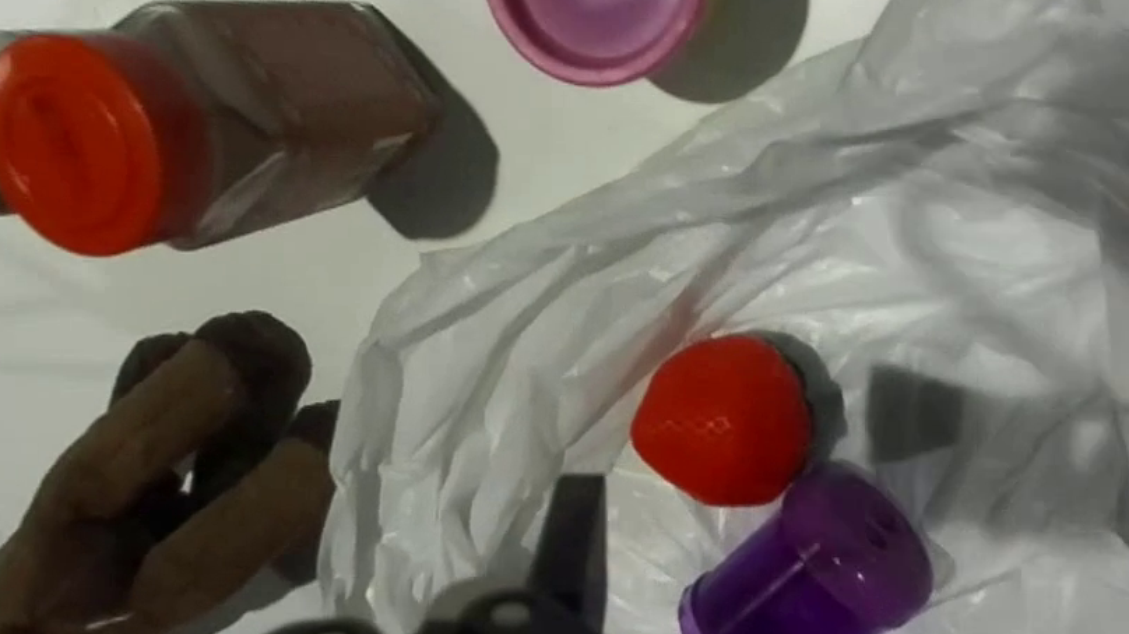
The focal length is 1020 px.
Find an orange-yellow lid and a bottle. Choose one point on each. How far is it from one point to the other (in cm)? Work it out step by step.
Orange-yellow lid: pixel (92, 122), depth ≈ 19.6 cm
Bottle: pixel (192, 124), depth ≈ 20.5 cm
Difference in the image plane ≈ 1.5 cm
Depth difference = 20.5 − 19.6 = 0.9 cm
Total distance = √(difference in the image plane² + depth difference²) = √(1.5² + 0.9²) = 1.7 cm
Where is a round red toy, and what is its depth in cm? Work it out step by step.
Position in the image: (720, 429)
Edge pixels: (664, 365), (794, 477)
Apparent span = √((794 − 664)² + (477 − 365)²) = 172 px
Real span ≈ 4.5 cm
Depth = focal length × real span / apparent span = 1020 × 4.5 / 172 = 26.7 cm
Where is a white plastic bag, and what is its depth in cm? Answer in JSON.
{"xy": [1111, 299], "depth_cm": 25.0}
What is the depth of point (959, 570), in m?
0.290
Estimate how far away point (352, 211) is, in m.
0.313
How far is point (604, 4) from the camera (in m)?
0.219
